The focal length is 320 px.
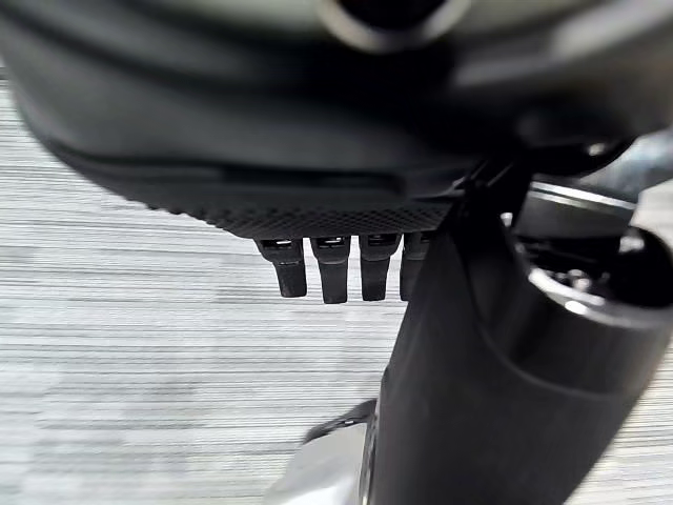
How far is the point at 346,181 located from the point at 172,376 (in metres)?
0.732

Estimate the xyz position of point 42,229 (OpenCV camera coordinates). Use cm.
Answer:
(-64.7, -7.3, 66.3)

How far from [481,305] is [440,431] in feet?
0.100

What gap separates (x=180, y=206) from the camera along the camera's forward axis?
0.069 m

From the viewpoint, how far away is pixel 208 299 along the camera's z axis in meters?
0.678

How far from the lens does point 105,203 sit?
0.691 meters

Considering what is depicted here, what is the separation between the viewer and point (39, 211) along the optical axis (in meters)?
0.670

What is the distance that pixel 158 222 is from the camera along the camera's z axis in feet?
2.282

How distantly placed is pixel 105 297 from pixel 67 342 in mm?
111

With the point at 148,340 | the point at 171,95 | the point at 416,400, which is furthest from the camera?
the point at 148,340

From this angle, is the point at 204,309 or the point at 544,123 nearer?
the point at 544,123

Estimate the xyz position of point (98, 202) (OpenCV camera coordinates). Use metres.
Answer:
(-0.548, -0.135, 0.689)

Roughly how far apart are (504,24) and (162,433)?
2.630 ft

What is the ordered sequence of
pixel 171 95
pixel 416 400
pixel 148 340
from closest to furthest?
pixel 171 95
pixel 416 400
pixel 148 340

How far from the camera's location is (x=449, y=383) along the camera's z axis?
6.2 centimetres

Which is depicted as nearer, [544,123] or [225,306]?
[544,123]

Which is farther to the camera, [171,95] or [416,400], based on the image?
[416,400]

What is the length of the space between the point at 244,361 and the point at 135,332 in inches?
8.94

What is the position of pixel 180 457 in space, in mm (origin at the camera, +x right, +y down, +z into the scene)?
(-339, 380, 631)

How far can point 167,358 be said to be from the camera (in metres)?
0.652

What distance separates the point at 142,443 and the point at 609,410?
804 mm

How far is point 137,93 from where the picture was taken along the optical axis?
1.79 inches

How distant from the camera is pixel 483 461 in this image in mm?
63
